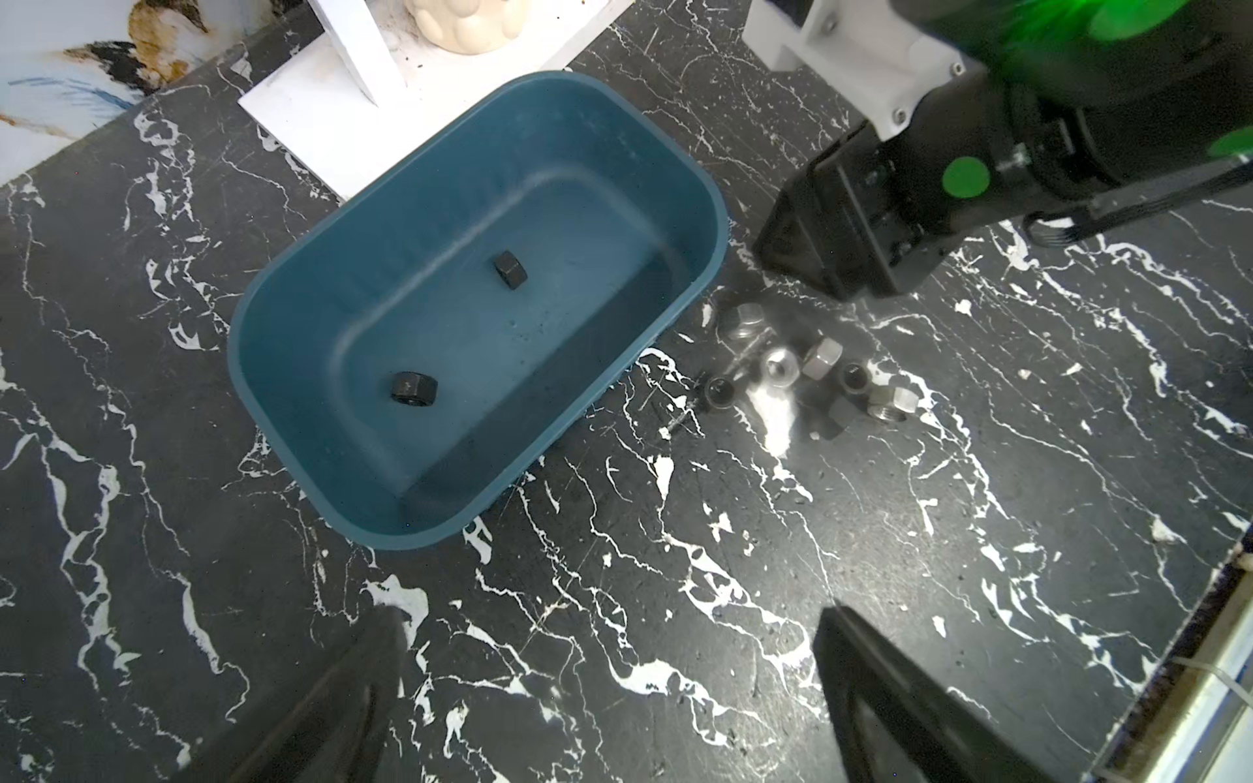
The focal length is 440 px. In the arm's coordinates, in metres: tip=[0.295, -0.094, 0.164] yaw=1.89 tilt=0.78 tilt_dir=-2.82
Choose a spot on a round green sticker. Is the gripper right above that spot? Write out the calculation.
Round green sticker: at (965, 178)
Spot straight below the gripper: (614, 570)
Offset right in the picture: about 0.143 m
Offset up in the picture: about 0.146 m
Picture right, in the arm's axes = (cos(yaw), sin(yaw)) = (cos(1.89), sin(1.89)) = (-0.314, 0.949)
Picture up, in the arm's axes = (-sin(yaw), cos(yaw)) = (-0.949, -0.314)
Move = offset right * picture right + offset up * picture up = 0.143 * (-0.314, 0.949) + 0.146 * (-0.949, -0.314) = (-0.183, 0.090) m
New position = tip + move = (0.295, -0.094) + (-0.183, 0.090) = (0.112, -0.004) m
Length of the move = sqrt((-0.183)^2 + 0.090^2) = 0.204 m
Lined up (within 0.02 m)? 0.204 >= 0.02, so no
